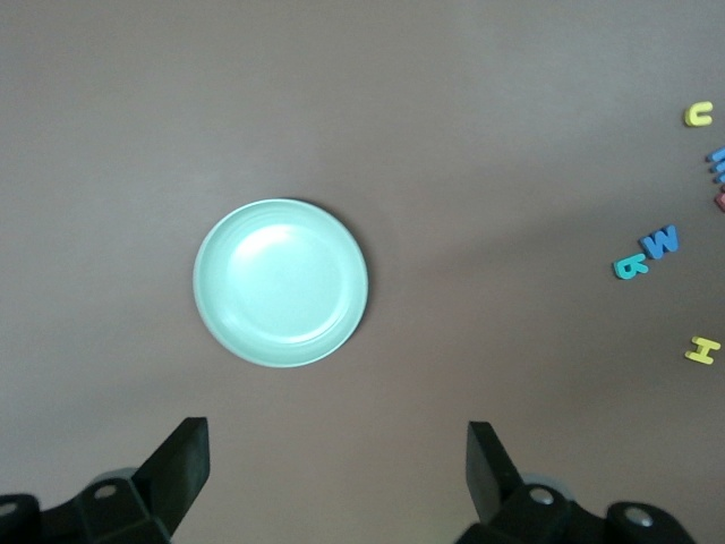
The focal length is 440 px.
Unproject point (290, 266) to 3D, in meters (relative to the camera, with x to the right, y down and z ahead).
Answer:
(-0.090, -0.012, 0.524)

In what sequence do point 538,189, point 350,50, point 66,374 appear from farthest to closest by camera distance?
point 66,374 > point 538,189 > point 350,50

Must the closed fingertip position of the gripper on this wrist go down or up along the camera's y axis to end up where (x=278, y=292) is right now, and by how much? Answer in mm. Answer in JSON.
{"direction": "up", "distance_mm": 43}

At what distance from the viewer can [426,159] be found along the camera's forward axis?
50.4 centimetres

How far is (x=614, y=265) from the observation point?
0.53m

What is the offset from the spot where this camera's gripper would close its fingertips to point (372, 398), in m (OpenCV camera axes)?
(0.018, 0.094, 0.400)

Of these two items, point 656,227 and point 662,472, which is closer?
point 656,227

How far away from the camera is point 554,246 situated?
525 millimetres

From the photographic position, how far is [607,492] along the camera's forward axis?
0.59 metres

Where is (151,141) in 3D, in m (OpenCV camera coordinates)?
(-0.246, -0.155, 0.499)

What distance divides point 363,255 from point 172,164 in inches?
9.60

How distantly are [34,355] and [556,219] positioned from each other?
2.191 ft

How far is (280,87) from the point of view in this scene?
1.601ft

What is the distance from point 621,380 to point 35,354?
0.75 metres

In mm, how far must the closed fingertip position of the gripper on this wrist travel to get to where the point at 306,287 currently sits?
373

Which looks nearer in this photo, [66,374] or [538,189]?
[538,189]

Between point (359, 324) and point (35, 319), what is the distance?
0.40 metres

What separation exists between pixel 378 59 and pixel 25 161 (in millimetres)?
422

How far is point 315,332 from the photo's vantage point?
1.763 ft

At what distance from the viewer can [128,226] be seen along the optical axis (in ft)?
1.70

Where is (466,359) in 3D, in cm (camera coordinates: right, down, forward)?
(12.6, 10.5, 55.4)

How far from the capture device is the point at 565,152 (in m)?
0.50

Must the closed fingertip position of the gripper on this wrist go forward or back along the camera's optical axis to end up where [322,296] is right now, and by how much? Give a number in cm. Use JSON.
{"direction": "forward", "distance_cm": 36.6}

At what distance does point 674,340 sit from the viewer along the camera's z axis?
1.804ft

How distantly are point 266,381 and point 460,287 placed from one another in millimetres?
271

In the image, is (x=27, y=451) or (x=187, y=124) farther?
(x=27, y=451)

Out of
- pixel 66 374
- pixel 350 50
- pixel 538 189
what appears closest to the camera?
pixel 350 50
